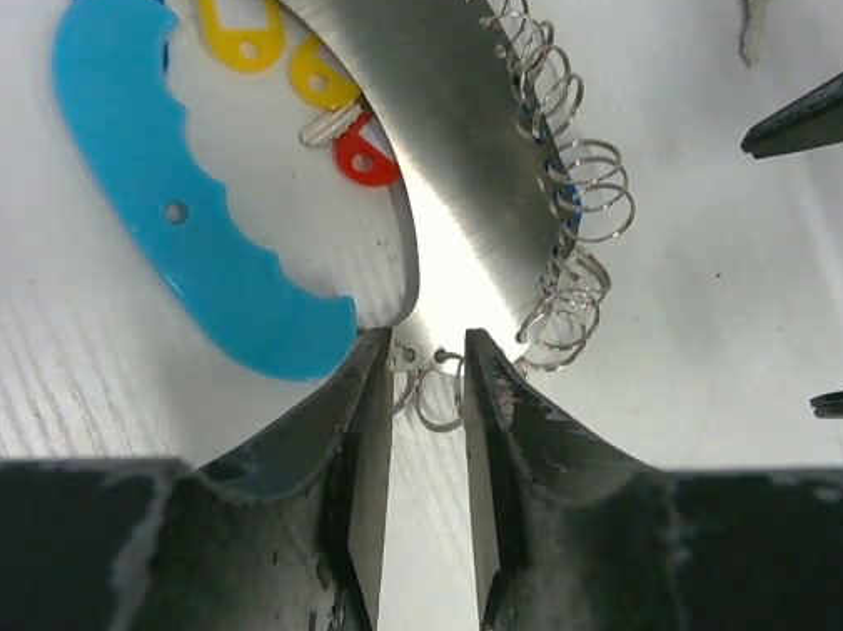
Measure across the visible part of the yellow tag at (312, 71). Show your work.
Real size ≈ 2.1 cm
Opposite edges: (296, 50), (341, 108)
Size in the image = √((341 − 296)² + (108 − 50)²) = 73 px
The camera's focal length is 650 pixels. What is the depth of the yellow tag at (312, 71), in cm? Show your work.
Distance = focal length × real size / size in the image = 650 × 2.1 / 73 = 18.7 cm
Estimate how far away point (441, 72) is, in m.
0.197
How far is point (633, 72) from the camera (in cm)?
23.1
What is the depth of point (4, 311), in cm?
15.6
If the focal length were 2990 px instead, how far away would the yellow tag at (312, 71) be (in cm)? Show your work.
Distance = focal length × real size / size in the image = 2990 × 2.1 / 73 = 86.0 cm
